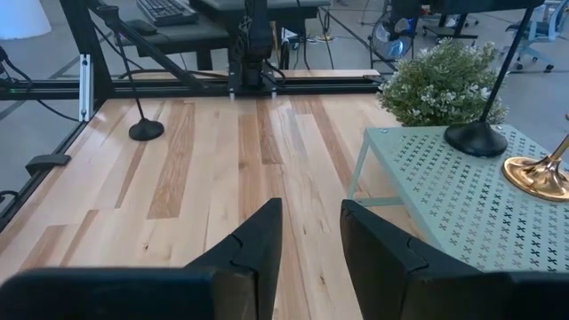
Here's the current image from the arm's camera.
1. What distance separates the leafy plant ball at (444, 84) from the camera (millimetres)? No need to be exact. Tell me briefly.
Close to 423mm.
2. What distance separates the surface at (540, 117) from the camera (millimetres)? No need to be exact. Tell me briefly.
Close to 2332mm.
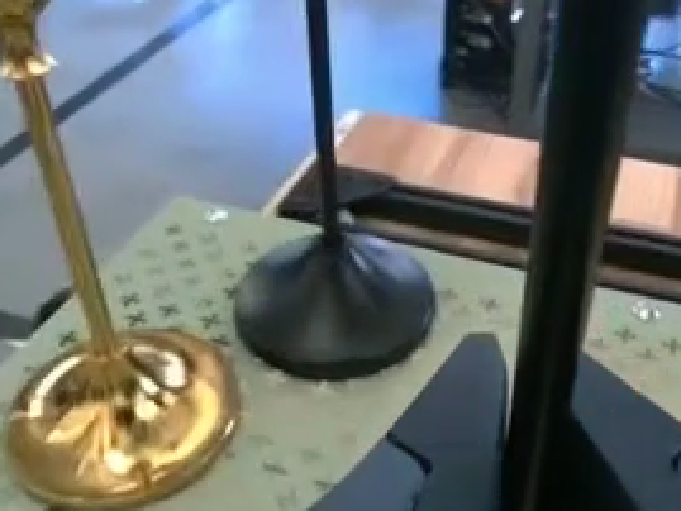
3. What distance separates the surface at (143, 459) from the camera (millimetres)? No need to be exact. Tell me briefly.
Close to 231mm.
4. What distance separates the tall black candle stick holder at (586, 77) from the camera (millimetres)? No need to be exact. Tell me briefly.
Close to 55mm.
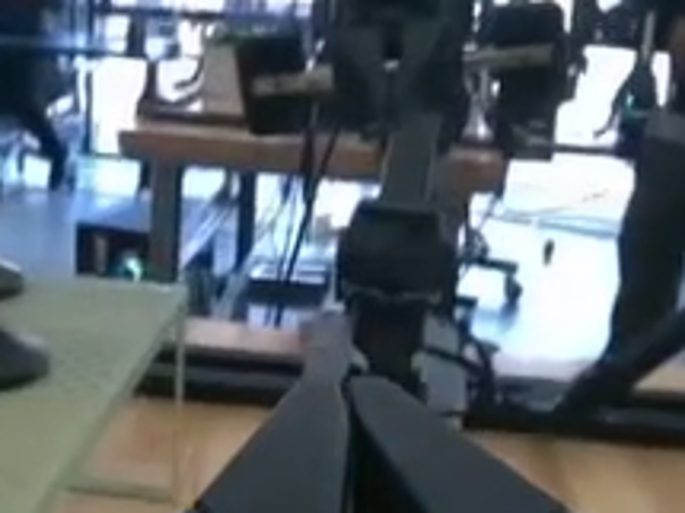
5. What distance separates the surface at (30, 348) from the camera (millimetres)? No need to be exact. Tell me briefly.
Close to 487mm.
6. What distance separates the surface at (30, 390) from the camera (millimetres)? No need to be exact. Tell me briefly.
Close to 468mm.
